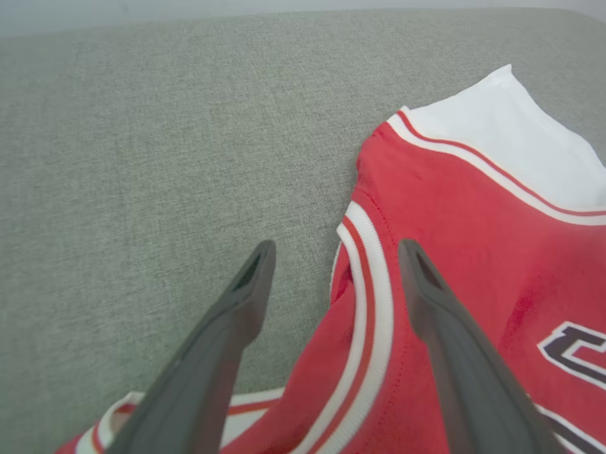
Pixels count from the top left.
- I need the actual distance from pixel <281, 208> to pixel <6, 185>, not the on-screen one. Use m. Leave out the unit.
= 0.130
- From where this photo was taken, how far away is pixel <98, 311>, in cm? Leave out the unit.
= 13.1
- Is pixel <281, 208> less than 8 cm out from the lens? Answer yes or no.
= no
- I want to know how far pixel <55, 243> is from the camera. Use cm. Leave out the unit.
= 14.3
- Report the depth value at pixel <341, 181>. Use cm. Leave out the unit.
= 17.1
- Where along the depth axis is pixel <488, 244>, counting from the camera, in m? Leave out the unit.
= 0.141
